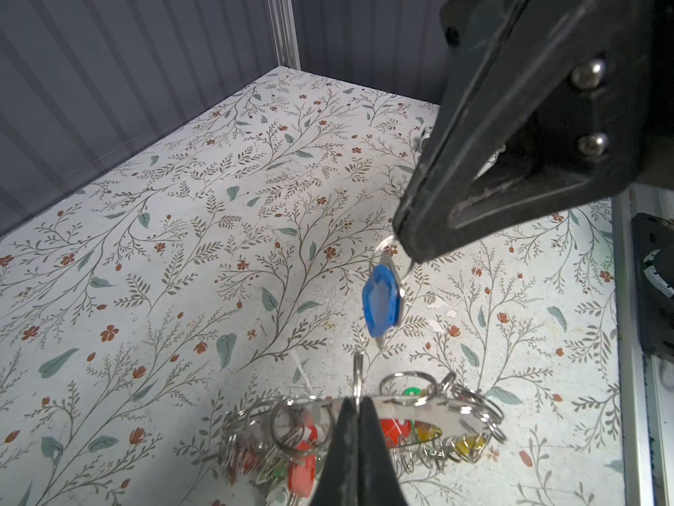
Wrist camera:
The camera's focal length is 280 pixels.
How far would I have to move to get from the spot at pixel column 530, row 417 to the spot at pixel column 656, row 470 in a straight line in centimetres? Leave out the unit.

9.7

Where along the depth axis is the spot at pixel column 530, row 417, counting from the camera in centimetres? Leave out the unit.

23.6

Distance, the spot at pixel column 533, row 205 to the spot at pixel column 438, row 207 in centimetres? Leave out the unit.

3.7

